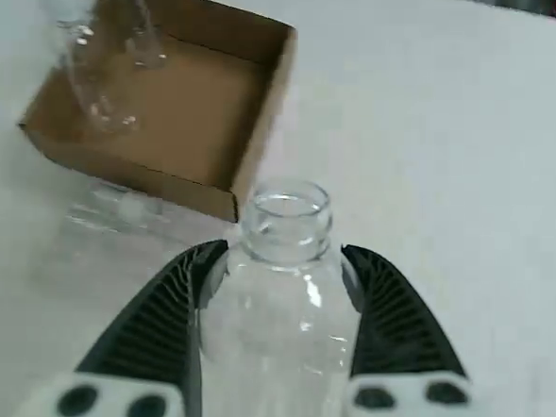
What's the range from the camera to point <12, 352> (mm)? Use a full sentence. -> Point <12, 352> has a depth from the camera of 290 millimeters.
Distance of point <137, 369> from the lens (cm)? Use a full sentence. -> The z-distance from the camera to point <137, 369> is 8.6 centimeters.
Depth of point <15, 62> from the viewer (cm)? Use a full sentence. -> The z-distance from the camera to point <15, 62> is 41.7 centimeters.
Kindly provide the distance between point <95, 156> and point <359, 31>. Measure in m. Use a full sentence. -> The segment joining point <95, 156> and point <359, 31> has a length of 0.297 meters.
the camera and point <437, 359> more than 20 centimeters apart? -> No.
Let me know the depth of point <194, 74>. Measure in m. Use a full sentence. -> Point <194, 74> has a depth from the camera of 0.422 meters.
